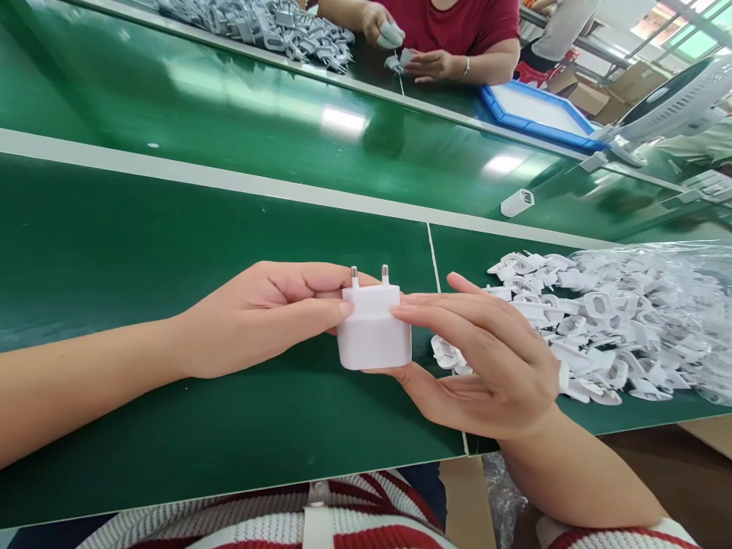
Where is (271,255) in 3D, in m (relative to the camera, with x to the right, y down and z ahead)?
(-0.103, -0.027, 0.265)

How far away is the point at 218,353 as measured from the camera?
0.384 ft

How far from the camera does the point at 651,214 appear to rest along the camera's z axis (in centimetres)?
122.2

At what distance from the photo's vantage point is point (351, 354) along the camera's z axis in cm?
14.9

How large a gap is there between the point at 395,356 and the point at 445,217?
1.031 feet

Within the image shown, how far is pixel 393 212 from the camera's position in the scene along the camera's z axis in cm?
34.7

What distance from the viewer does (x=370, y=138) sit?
3.280 feet

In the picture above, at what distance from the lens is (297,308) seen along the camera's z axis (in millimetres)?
115

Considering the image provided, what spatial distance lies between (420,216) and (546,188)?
0.912 meters

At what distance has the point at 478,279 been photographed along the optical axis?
0.336m

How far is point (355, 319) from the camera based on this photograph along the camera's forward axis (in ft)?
0.471

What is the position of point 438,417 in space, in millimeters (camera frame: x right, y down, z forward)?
(45, 116, 147)

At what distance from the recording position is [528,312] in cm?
29.4

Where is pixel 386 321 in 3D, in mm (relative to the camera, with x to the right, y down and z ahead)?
(12, 37, 143)

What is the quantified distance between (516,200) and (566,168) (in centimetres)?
66.1
